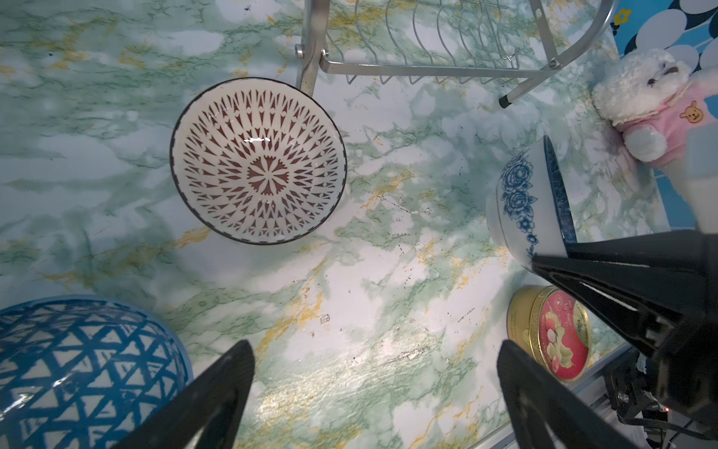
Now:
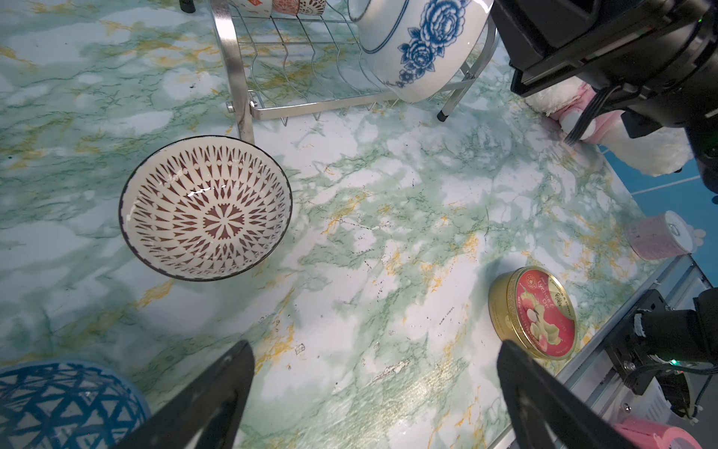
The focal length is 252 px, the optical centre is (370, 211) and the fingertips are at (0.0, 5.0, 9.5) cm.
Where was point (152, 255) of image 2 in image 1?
[199, 204]
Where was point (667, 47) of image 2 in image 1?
out of view
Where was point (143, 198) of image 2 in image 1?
[193, 138]
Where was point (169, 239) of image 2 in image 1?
[213, 185]
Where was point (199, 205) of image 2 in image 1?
[245, 153]
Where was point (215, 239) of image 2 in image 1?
[257, 193]
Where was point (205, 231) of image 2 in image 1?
[248, 182]
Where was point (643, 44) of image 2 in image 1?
out of view
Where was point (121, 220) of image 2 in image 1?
[172, 160]
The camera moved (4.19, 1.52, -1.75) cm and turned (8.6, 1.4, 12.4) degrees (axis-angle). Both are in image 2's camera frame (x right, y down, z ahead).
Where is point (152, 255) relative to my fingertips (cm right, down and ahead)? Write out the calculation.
Same point in image 1: (199, 204)
Lens distortion: small
With the camera's turn undone = (199, 204) rotated by (-8.6, -1.4, -12.4) degrees = (193, 281)
Shift in x = 193 − 152 = 41 px
Pixels from centre = 193 − 370 = -177 px
Depth = (focal length × move right − pixels from centre × move ahead) ÷ shift = (252 × 4.19 − (-177) × (-1.75)) ÷ 41 = (1055.88 − 309.75) ÷ 41 = 746.13 ÷ 41 = 18.2 cm
Right of the camera ≈ -15.9 cm
Down from the camera ≈ 3.0 cm
From the fingertips = (right, down, depth) − fingertips = (-15.9, 3.0, 18.2) − (0.0, 5.0, 9.5) = (-15.9, -2.0, 8.7) cm
Between the fingers? no
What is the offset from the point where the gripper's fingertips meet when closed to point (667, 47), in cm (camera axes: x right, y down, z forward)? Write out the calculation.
Same point in image 1: out of view, so can't triangulate
Depth ≈ 13.4 cm
Right of the camera ≈ 16.0 cm
Down from the camera ≈ -8.2 cm
From the fingertips = (right, down, depth) − fingertips = (16.0, -8.2, 13.4) − (0.0, 5.0, 9.5) = (16.0, -13.2, 3.9) cm
Between the fingers? no
